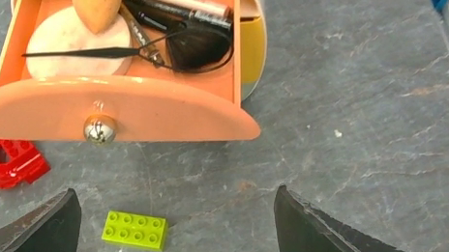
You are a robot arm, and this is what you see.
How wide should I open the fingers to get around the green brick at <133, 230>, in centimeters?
Approximately 3.4 cm.

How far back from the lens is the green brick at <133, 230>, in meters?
0.438 m, roughly.

